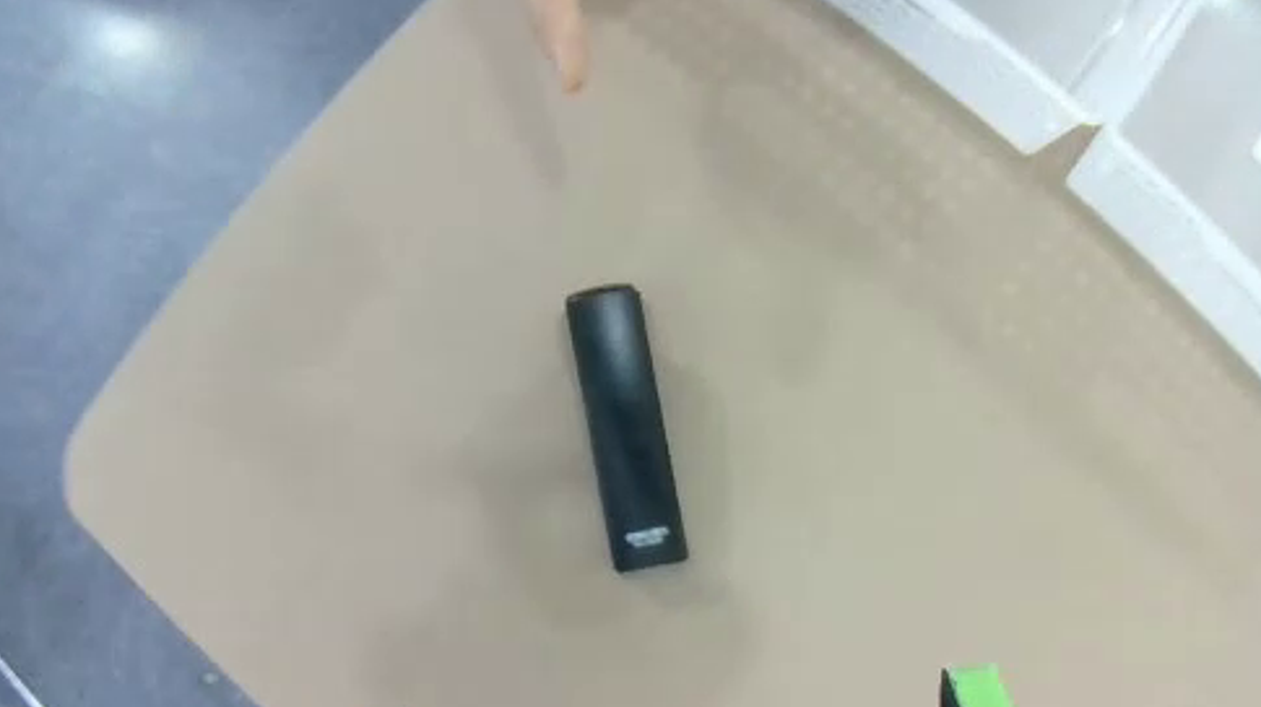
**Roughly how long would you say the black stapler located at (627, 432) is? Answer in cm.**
11.1 centimetres

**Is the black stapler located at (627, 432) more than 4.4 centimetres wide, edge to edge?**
No

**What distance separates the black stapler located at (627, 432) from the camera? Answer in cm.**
35.8 centimetres

